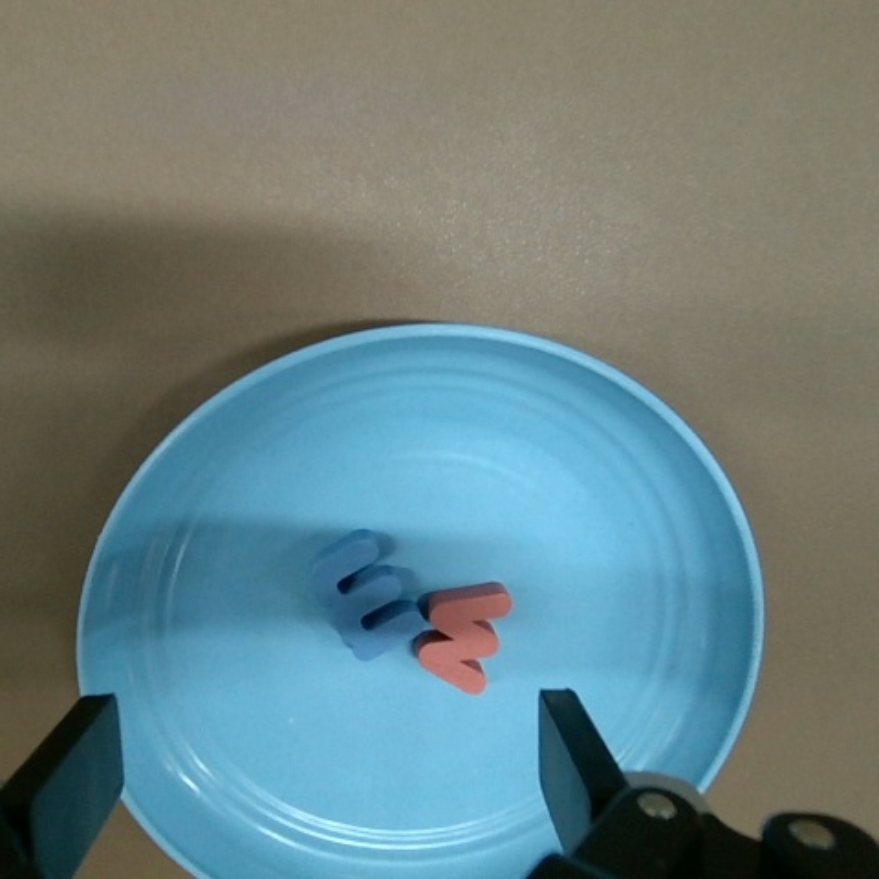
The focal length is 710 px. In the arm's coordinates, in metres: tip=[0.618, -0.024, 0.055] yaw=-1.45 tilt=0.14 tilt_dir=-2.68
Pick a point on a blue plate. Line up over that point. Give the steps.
Blue plate: at (510, 462)
Spot straight below the gripper: (331, 604)
Error right in the image ≈ 0.053 m
Error up in the image ≈ 0.041 m
Image right, in the arm's axes = (cos(yaw), sin(yaw)) = (cos(-1.45), sin(-1.45)) = (0.121, -0.993)
Image up, in the arm's axes = (-sin(yaw), cos(yaw)) = (0.993, 0.121)
Move = error right × image right + error up × image up = 0.053 × (0.121, -0.993) + 0.041 × (0.993, 0.121) = (0.047, -0.048) m
Goal = tip + move = (0.618, -0.024) + (0.047, -0.048) = (0.665, -0.072) m
Distance to move = √(0.047² + (-0.048)²) = 0.067 m
Lined up before moving (within 0.02 m)? 0.067 ≥ 0.02, so no
